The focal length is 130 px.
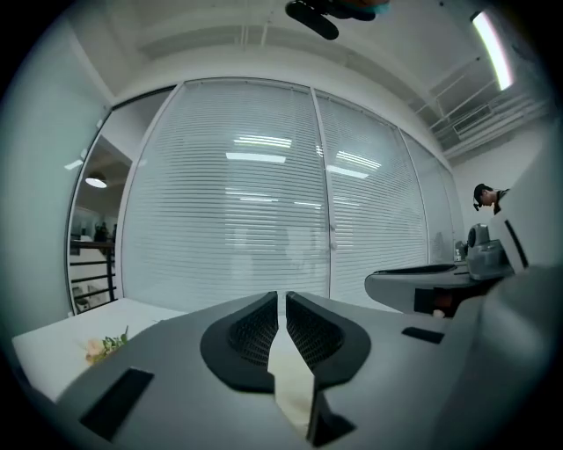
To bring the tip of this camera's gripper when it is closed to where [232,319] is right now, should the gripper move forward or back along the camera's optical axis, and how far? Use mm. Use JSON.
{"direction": "back", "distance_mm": 49}

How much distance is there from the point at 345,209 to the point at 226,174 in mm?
647

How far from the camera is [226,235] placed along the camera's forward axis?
21.99 inches

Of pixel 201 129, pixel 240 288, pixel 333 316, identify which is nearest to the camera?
pixel 333 316

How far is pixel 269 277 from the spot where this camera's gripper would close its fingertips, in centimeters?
49.4

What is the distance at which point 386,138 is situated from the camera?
928 millimetres

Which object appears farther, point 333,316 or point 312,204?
point 312,204

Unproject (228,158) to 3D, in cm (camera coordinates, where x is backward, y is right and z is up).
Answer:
(-61.2, -27.1, 34.6)

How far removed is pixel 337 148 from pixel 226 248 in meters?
0.870

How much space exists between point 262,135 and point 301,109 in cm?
42.2

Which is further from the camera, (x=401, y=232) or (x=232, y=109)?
(x=401, y=232)

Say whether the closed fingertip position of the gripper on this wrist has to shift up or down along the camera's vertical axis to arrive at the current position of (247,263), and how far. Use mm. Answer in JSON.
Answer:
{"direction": "down", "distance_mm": 112}

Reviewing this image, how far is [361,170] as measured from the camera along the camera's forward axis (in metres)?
0.763

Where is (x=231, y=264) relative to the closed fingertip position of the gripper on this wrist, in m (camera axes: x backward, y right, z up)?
(-0.435, -0.222, -0.114)

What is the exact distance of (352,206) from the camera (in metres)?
0.698

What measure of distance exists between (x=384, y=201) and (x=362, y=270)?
1.640 feet

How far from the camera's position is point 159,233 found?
495 millimetres

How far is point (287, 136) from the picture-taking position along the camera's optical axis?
2.295 feet

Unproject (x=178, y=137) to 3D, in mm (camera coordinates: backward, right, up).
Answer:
(-575, -603, 519)

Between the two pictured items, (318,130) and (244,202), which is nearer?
(244,202)

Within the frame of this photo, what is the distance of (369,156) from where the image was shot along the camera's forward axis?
0.809 metres

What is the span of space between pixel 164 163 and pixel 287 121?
76.7 cm

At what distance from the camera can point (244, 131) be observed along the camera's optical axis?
2.150ft

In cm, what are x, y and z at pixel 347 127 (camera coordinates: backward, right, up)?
(-81.9, 50.8, 76.2)

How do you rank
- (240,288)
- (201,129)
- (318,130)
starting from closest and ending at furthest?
(240,288)
(201,129)
(318,130)

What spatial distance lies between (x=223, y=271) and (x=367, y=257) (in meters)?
0.760

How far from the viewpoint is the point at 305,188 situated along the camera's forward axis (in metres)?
0.665
